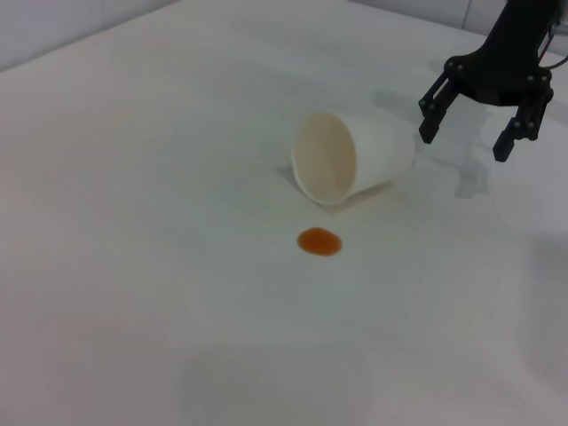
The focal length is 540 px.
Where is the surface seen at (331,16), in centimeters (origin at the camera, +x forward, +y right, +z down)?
(81.4, 8.0, -29.8)

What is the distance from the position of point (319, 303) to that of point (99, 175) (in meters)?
0.195

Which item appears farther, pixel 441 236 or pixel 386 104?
pixel 386 104

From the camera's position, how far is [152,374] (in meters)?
0.278

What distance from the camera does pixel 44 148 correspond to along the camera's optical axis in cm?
42.4

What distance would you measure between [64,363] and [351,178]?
232 millimetres

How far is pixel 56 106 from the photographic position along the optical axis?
1.570 ft

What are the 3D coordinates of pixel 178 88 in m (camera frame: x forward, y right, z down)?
(0.544, -0.099, -0.128)

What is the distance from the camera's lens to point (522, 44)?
41.4 cm

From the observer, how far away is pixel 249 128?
50.2 cm

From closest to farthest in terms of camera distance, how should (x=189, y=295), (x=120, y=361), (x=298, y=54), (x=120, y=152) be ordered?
1. (x=120, y=361)
2. (x=189, y=295)
3. (x=120, y=152)
4. (x=298, y=54)

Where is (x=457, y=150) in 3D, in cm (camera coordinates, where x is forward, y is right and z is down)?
(52.9, 17.5, -6.3)

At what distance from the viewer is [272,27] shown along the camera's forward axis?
0.732 metres

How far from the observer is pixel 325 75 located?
62.9 centimetres

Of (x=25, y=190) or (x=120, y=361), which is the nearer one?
(x=120, y=361)

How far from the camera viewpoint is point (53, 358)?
277 millimetres

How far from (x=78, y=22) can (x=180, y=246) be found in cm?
36.7

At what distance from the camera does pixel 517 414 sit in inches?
11.56

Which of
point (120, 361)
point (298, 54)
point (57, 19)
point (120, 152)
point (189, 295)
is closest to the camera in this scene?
point (120, 361)

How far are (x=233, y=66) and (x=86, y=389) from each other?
428 millimetres

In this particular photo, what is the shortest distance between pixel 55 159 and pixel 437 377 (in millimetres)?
312

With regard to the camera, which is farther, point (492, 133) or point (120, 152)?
point (492, 133)

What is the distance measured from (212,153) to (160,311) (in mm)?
180
